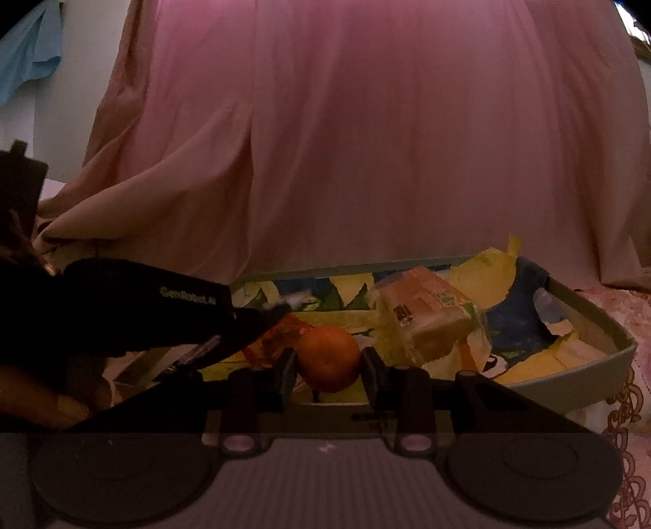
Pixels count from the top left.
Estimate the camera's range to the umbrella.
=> This photo doesn't show any umbrella.
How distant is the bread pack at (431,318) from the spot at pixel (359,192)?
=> 29.4cm
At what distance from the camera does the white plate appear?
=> This photo doesn't show any white plate.
